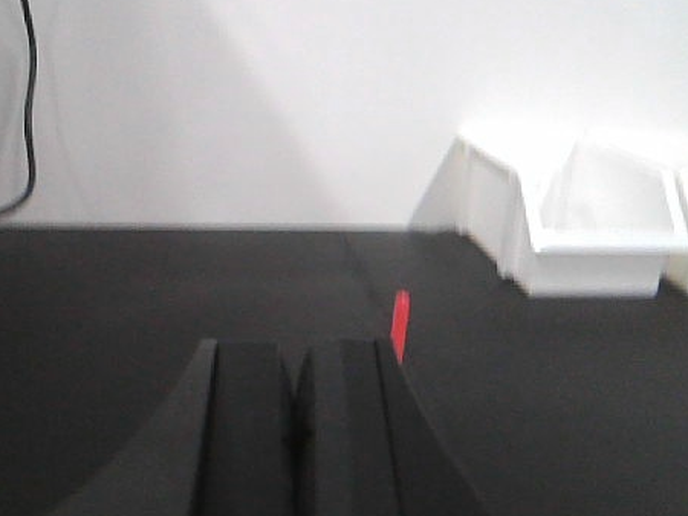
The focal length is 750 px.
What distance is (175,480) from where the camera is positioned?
3.20 inches

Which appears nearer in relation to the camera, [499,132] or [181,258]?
[181,258]

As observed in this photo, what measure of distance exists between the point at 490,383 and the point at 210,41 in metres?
0.472

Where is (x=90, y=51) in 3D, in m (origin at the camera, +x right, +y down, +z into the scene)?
(-0.270, -0.221, 0.781)

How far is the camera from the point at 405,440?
0.092 metres

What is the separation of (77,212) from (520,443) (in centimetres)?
55.9

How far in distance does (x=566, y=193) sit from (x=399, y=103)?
0.222 m

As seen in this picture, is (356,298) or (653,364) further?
(356,298)

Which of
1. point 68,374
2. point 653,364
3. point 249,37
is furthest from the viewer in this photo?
point 249,37

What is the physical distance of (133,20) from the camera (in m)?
0.778

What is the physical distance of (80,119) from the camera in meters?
0.804

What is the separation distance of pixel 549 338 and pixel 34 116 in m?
0.570

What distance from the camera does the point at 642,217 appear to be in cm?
76.4

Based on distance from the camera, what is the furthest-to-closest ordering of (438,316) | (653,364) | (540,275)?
1. (540,275)
2. (438,316)
3. (653,364)

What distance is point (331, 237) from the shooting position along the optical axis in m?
0.863

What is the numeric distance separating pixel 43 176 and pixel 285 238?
277mm

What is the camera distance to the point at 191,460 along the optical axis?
8.5cm

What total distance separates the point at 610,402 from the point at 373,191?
0.411 m

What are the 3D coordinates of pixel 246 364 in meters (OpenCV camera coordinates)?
(-0.014, 0.015, 0.108)

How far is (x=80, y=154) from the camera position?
0.816 meters

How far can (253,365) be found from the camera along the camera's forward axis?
108 millimetres

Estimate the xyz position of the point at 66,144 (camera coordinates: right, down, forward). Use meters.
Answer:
(-0.305, -0.125, 0.809)

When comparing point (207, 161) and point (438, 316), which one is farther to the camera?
point (207, 161)
